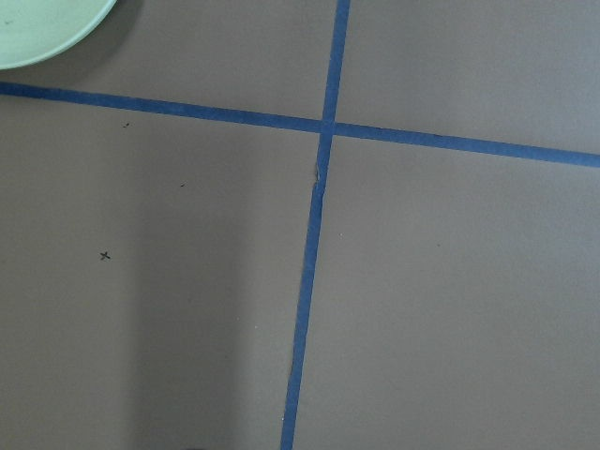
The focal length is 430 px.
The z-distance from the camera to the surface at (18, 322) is 358 millimeters.
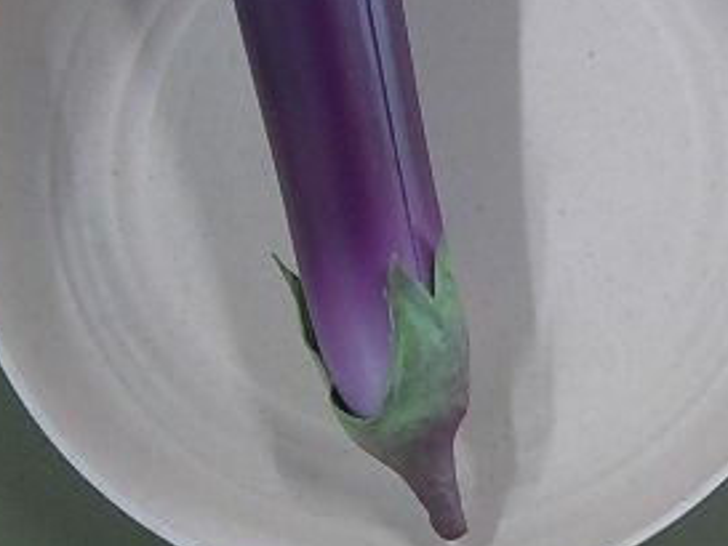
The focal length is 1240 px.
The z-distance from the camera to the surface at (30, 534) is 341 millimeters.
